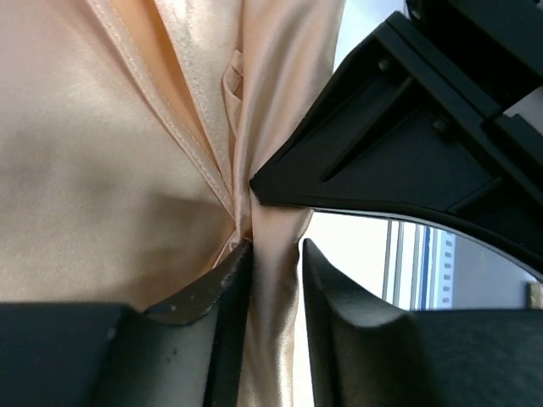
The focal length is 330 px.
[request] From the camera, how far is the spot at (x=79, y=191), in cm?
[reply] 11.0 centimetres
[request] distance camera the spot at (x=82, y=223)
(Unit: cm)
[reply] 11.1 centimetres
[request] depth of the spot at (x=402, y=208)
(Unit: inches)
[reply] 4.1 inches
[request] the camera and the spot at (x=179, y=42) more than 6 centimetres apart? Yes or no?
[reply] yes
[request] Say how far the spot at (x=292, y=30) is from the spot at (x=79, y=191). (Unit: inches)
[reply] 4.3 inches
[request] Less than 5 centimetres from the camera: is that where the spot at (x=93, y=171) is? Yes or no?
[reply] no
